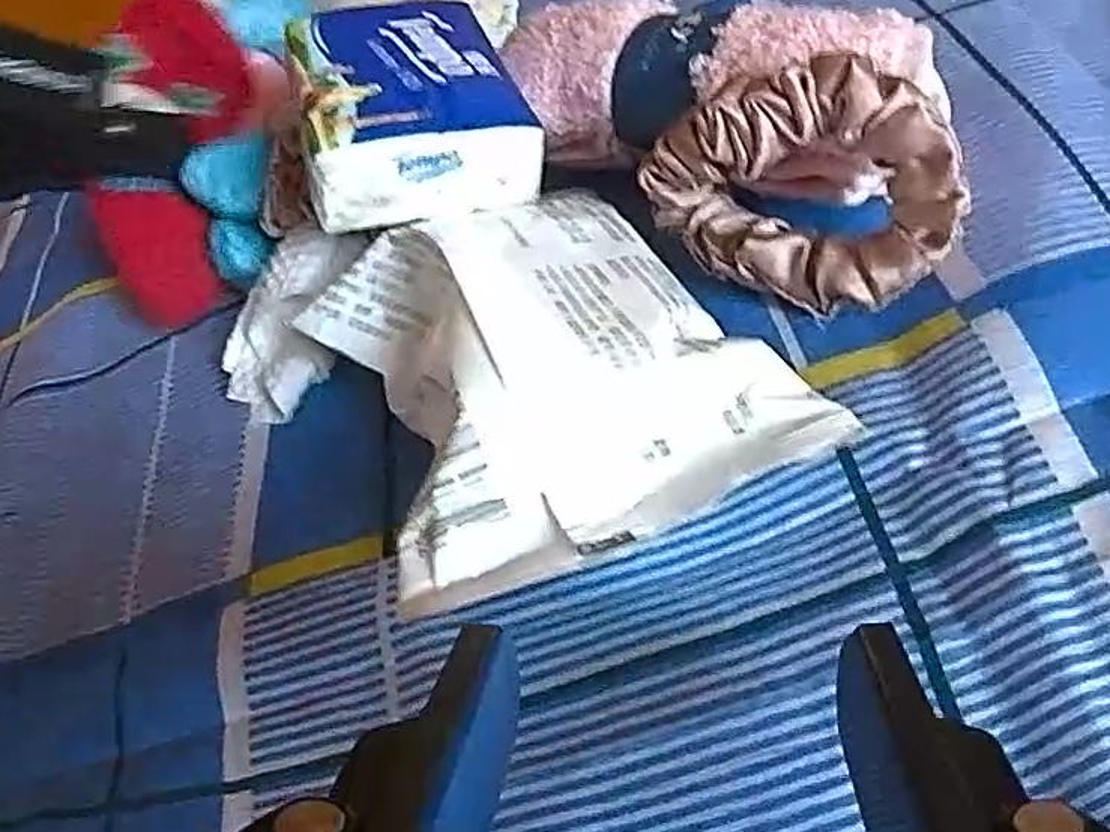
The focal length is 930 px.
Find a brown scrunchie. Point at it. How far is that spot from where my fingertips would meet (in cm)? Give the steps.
Where the fingertips would meet: at (683, 655), depth ≈ 12.9 cm
Brown scrunchie: at (832, 99), depth ≈ 17.5 cm
Forward = object depth - fingertip depth = 17.5 - 12.9 = 4.6 cm
Right of the fingertips ≈ 3.0 cm
Down from the fingertips ≈ -9.6 cm
Distance = √(forward² + right² + down²) = √(4.6² + 3.0² + (-9.6)²) = 11.1 cm
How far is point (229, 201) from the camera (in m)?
0.238
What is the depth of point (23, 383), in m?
0.277
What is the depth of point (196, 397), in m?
0.244
